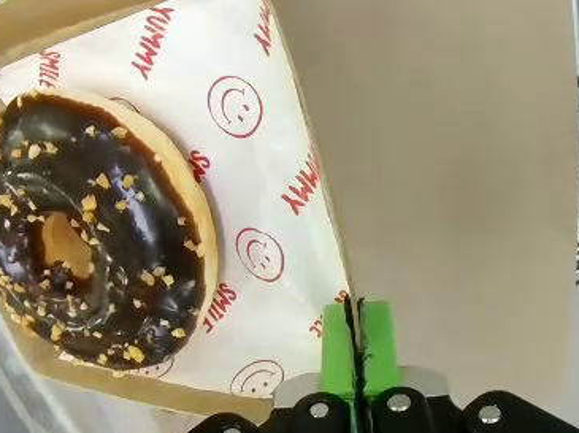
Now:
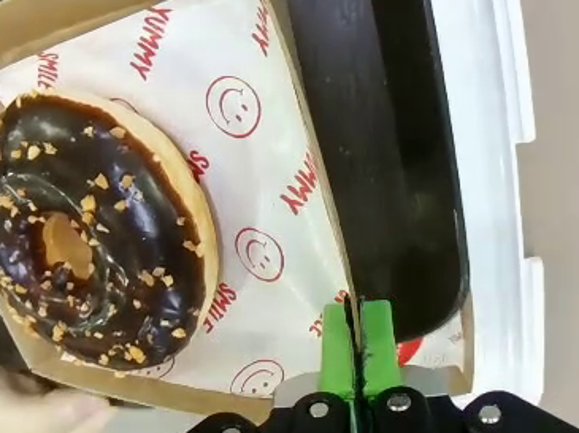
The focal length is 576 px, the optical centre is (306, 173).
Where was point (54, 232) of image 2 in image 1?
moved
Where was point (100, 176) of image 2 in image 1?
moved
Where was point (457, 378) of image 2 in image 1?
hidden
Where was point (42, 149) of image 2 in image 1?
moved
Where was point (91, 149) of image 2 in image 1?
moved
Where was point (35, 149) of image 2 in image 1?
moved
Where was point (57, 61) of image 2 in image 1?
moved
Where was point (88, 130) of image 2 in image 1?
moved
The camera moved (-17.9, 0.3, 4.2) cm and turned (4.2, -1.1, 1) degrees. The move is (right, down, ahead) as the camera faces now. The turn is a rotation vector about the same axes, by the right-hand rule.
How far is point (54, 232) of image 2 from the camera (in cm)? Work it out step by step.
Match in image 1: it moved, so can't triangulate
Depth by eye ≈ 16.4 cm
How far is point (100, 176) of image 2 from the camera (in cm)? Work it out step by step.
Match in image 1: it moved, so can't triangulate
Depth by eye ≈ 14.9 cm
